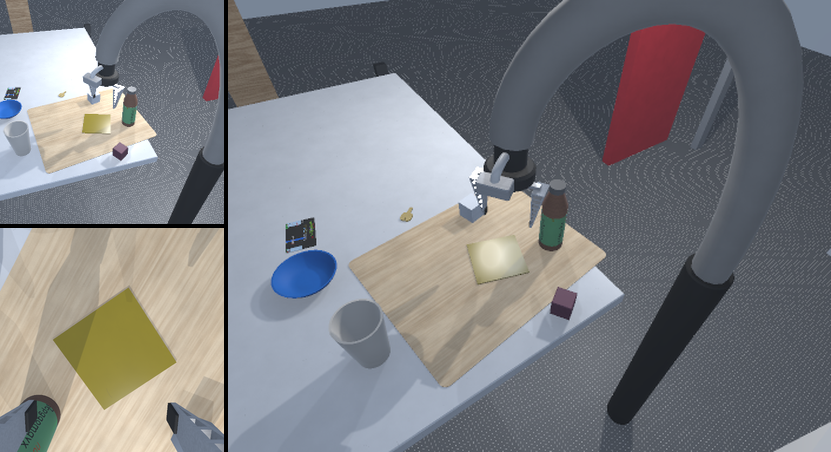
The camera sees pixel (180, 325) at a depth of 20.8 cm.
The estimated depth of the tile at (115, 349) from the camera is 20.6 cm.
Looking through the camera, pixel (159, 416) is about 22.1 cm away.
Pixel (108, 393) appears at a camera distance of 21.2 cm.
